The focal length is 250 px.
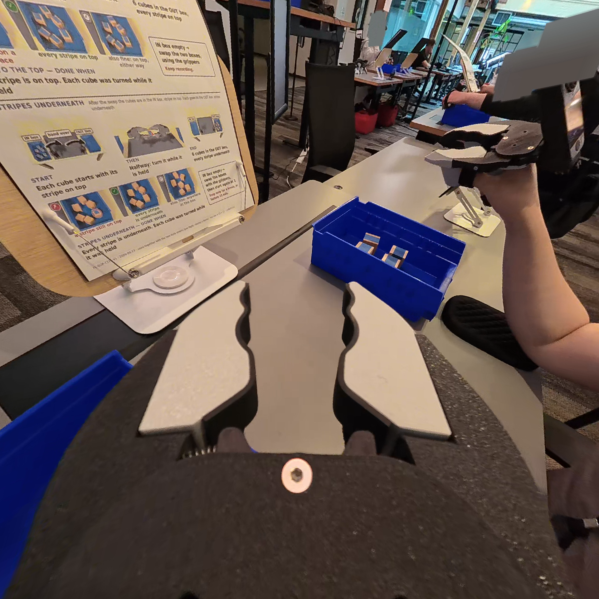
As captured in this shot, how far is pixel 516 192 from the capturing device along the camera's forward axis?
0.384 meters

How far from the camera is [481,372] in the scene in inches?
17.90

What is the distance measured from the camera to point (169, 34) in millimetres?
304

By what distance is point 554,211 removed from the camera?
5.268 feet

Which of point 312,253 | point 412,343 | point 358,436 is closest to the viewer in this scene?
point 358,436

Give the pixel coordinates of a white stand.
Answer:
(169,292)

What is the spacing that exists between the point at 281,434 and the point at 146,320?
0.288m

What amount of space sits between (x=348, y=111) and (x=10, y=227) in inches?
66.80

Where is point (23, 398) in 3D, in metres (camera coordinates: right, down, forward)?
(-0.356, 0.128, 0.324)

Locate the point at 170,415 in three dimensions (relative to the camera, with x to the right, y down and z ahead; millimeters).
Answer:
(-33, 29, 64)

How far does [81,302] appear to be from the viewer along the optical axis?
17.05 inches

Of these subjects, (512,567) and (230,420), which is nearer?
(512,567)

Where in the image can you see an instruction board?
(107, 130)

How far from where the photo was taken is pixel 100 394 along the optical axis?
0.928 feet

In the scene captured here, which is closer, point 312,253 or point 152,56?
point 152,56

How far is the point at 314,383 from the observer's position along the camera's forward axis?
1.297 feet

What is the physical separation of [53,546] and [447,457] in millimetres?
77

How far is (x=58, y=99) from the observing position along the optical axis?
0.238m

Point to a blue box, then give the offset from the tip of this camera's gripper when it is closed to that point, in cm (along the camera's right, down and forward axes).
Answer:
(372, 278), offset (15.0, -3.4, 36.4)

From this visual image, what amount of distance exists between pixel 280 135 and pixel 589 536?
13.951 feet
